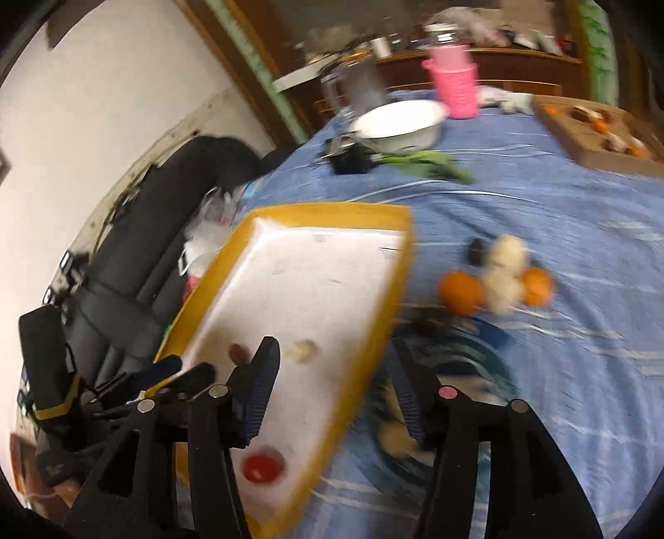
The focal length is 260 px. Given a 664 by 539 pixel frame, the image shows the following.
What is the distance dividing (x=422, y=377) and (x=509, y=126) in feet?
1.461

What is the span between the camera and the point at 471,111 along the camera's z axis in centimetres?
33.1

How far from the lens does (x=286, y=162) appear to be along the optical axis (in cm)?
47.2

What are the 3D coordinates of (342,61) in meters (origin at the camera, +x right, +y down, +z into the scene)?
(0.047, -0.792, 0.695)

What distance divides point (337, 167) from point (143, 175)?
3.540 feet

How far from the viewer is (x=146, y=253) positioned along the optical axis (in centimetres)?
78.7

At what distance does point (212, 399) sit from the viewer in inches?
2.81

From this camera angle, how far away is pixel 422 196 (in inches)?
10.14

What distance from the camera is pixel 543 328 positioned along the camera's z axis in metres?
0.145

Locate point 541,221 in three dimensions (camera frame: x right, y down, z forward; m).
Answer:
(0.197, -0.051, 0.172)

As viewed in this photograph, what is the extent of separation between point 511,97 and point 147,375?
68.9 centimetres

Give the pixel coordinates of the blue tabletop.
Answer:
[560, 199]

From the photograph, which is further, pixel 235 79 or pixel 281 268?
pixel 235 79

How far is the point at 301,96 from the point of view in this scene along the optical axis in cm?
91.0

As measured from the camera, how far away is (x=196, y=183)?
0.925 metres

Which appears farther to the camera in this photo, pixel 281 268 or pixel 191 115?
pixel 191 115

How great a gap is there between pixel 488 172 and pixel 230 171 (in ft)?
3.458

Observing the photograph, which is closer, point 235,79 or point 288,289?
point 288,289
